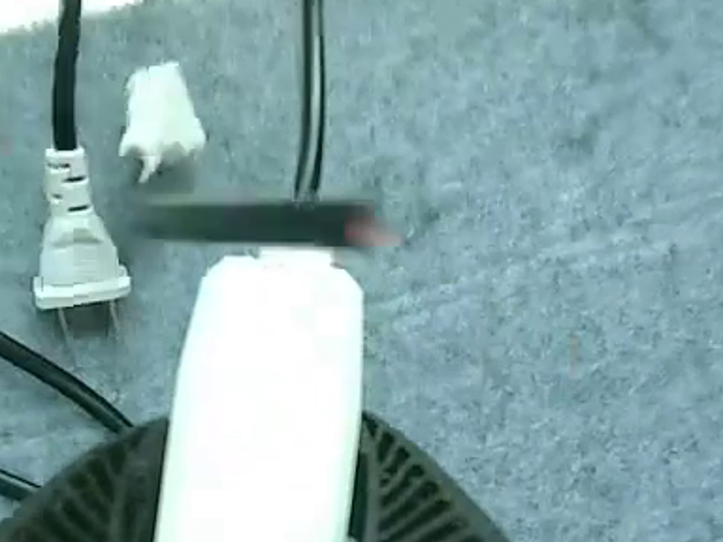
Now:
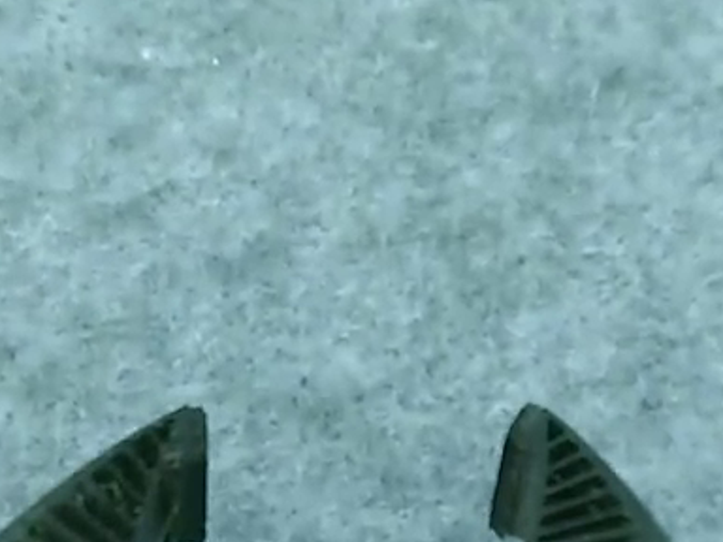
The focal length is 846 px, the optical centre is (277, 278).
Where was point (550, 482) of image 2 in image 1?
on the gripper
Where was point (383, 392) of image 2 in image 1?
out of view
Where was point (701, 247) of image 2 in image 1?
out of view
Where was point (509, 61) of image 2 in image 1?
out of view
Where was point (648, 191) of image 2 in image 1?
out of view
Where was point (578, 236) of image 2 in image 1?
out of view
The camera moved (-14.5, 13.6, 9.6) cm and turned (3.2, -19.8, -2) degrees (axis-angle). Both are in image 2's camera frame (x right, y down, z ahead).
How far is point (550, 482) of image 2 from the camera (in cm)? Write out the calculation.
Match in image 1: it moves with the camera, so can't triangulate
Estimated depth ≈ 10.7 cm
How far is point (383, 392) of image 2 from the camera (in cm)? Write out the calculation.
Match in image 1: out of view, so can't triangulate
Estimated depth ≈ 13.8 cm
